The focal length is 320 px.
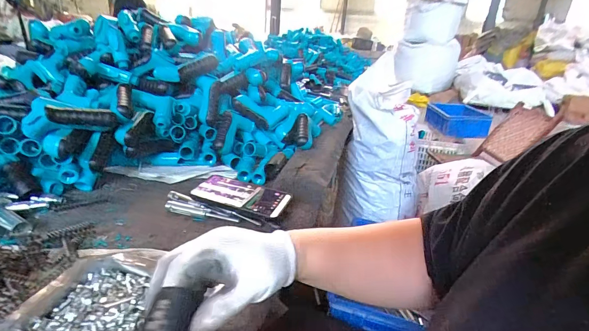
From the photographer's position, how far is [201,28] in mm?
956

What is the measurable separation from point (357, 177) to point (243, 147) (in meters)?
0.502

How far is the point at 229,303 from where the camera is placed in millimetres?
238

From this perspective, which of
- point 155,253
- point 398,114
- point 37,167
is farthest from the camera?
point 398,114

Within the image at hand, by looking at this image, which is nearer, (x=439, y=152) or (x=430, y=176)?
(x=430, y=176)

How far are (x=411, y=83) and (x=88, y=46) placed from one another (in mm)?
894

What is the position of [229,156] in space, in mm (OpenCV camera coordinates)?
(-145, -20, 709)

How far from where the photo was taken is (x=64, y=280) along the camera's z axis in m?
0.342

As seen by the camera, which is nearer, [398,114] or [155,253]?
[155,253]

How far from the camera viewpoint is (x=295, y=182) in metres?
0.593

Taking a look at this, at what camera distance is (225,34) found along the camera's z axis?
3.399ft

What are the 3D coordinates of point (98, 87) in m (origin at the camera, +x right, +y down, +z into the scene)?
(-0.459, -0.184, 0.744)

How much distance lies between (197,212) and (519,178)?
1.415ft

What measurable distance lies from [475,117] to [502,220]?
2.604m

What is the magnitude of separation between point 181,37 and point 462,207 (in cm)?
85.4

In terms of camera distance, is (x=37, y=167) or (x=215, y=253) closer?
(x=215, y=253)

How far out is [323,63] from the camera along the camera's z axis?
2.298 metres

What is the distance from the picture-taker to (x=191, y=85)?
758 millimetres

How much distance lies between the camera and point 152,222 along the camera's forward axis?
1.639 feet

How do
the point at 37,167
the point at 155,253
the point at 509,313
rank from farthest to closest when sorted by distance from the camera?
the point at 37,167, the point at 155,253, the point at 509,313

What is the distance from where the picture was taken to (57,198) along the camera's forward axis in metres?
0.533

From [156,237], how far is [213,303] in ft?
0.891

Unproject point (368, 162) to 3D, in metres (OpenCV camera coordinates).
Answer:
(0.242, -0.011, 1.029)
